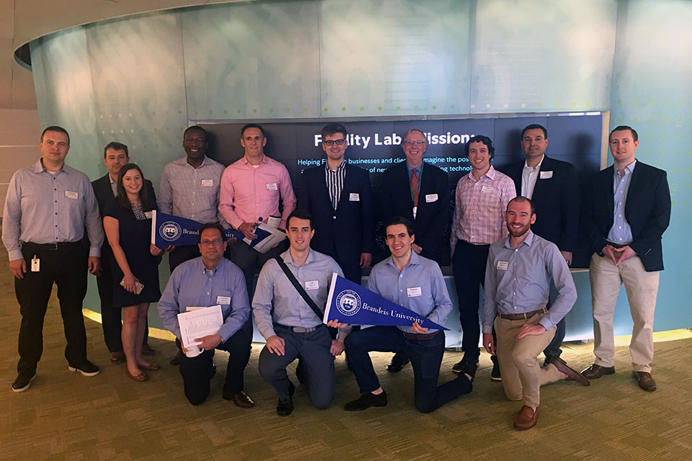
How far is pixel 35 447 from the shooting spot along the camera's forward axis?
9.09 feet

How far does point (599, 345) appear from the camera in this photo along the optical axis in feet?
12.0

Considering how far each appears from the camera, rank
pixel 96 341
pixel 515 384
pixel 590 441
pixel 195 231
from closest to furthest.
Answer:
pixel 590 441
pixel 515 384
pixel 195 231
pixel 96 341

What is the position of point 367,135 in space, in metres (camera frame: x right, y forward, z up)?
(0.20, 4.22, 0.89)

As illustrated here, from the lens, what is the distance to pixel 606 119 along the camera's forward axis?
13.5 ft

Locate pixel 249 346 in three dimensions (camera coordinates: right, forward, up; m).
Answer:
(-0.72, 3.37, -0.87)

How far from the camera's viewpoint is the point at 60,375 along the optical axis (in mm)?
3818

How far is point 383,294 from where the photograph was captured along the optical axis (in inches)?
126

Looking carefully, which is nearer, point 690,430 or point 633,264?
point 690,430

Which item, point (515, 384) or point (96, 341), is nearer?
point (515, 384)

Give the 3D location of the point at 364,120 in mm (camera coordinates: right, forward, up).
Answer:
(170, 4191, 1018)

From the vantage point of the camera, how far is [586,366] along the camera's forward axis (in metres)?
3.82

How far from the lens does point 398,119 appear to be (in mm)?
4156

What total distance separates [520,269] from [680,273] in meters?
2.33

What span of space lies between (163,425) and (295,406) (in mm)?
877

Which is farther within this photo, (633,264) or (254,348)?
(254,348)

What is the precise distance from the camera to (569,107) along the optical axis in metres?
4.10

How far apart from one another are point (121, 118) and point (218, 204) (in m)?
1.58

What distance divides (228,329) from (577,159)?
3.40 metres

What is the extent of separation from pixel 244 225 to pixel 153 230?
0.70m

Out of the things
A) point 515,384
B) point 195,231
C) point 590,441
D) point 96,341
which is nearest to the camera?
point 590,441

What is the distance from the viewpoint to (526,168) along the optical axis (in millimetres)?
3883

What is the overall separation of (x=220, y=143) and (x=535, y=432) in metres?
3.51
